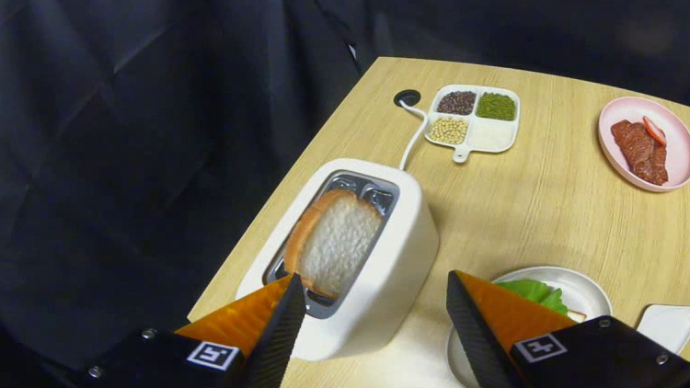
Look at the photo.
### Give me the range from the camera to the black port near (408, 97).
56.6 centimetres

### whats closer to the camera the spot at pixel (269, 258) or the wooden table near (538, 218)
the spot at pixel (269, 258)

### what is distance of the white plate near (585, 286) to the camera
25.7 centimetres

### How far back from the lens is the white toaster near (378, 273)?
23.2 centimetres

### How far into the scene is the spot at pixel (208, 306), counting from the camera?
48.1 centimetres

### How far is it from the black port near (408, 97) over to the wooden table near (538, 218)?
37.0 centimetres

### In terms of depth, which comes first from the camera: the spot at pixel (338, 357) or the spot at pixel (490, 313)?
the spot at pixel (490, 313)

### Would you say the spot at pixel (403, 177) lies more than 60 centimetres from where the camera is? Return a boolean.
false

